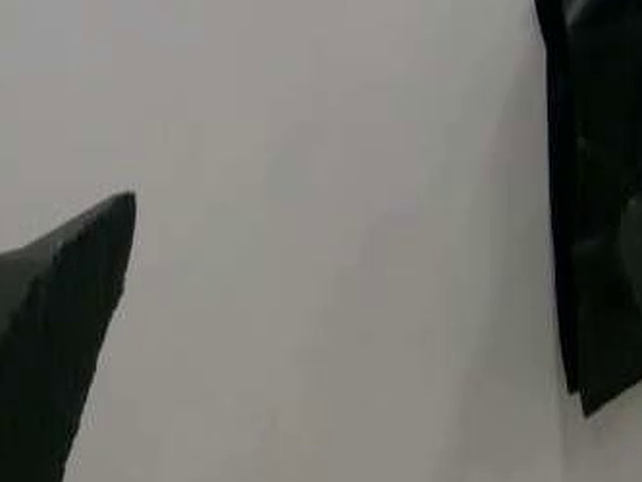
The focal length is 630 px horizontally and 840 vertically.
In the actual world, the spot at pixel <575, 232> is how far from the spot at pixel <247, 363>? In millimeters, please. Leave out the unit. 274
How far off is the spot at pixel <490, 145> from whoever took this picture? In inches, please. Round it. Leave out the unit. 20
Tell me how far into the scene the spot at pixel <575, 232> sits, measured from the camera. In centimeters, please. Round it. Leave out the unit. 48
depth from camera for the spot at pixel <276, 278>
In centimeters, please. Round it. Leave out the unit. 51
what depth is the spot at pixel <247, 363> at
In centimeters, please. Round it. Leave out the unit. 53
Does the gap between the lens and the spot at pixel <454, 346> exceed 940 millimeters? No
